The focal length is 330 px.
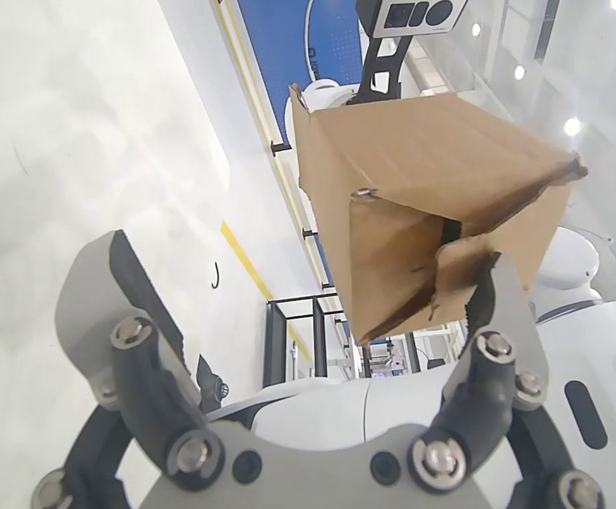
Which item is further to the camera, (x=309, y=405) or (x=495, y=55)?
(x=495, y=55)

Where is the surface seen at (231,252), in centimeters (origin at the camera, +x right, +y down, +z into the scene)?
(-49.6, -1.4, 213.7)

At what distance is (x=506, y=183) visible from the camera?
104 mm

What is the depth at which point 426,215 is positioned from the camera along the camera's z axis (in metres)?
0.11

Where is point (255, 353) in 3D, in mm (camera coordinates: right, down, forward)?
(-363, 684, 2288)

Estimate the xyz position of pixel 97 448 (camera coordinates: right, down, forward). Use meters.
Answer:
(-0.046, 0.042, 0.071)

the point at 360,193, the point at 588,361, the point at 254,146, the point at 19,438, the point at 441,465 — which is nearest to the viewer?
the point at 441,465

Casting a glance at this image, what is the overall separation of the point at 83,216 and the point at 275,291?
266.5 centimetres

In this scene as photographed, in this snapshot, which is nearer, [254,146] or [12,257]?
[12,257]

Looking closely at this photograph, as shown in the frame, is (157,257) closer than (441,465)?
No

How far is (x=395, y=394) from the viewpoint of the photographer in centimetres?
47.4

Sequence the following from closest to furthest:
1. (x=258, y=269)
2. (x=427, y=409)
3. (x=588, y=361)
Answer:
(x=588, y=361) → (x=427, y=409) → (x=258, y=269)

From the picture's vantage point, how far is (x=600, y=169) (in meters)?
3.72

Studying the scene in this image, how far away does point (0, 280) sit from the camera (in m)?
0.20

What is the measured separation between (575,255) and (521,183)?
514 mm

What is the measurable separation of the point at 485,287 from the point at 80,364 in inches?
4.62

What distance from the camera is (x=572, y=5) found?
347.1 cm

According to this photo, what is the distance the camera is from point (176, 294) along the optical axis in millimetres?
401

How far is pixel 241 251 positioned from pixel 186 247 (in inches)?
74.29

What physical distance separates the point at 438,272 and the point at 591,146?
527.0 centimetres

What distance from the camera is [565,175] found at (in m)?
0.11

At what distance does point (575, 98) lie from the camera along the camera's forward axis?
3804 mm

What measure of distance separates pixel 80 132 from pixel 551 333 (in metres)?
0.57
